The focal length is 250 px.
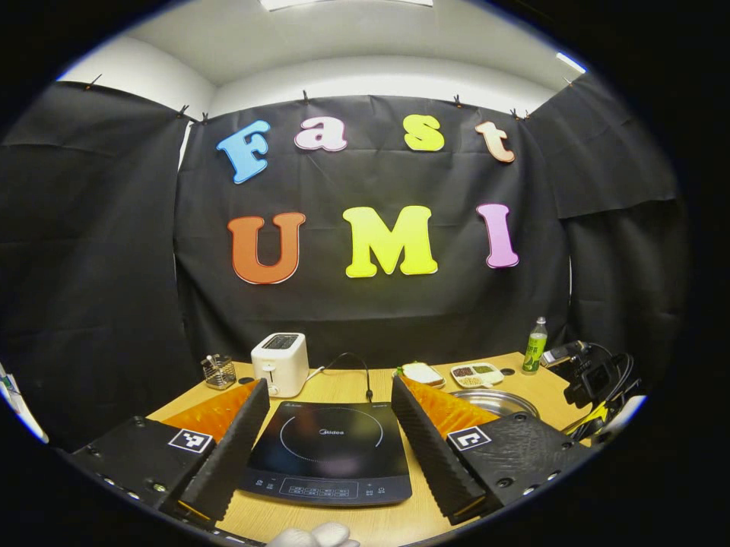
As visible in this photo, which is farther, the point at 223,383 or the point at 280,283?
the point at 280,283

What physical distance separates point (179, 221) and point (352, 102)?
0.99m

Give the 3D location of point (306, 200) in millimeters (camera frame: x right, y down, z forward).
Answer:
(-214, -314, 864)

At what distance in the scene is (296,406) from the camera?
459 mm

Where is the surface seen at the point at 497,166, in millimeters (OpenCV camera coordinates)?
(624, -547, 892)

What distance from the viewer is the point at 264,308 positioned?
828 millimetres

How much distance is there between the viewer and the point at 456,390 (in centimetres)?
56.1

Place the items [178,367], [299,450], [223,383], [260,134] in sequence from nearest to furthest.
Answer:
[299,450]
[223,383]
[178,367]
[260,134]

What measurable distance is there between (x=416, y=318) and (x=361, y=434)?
54.9cm

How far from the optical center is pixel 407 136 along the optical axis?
88.3 cm

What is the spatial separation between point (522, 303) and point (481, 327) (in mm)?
222

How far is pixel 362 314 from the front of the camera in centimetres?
85.2

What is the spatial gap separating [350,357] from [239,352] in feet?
1.47

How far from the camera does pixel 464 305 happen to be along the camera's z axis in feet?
2.84

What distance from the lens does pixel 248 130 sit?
83.3 centimetres

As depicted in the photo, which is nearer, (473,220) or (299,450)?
(299,450)

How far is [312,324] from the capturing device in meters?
0.84

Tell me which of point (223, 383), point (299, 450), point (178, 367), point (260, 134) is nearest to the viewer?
point (299, 450)

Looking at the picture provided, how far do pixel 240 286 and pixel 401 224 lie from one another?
66.1 centimetres

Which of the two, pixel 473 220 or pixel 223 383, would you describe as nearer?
pixel 223 383

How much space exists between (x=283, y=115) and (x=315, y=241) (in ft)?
2.35

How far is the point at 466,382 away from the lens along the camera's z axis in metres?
0.57

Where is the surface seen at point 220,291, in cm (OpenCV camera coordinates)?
(-55.2, 7.7, 81.1)
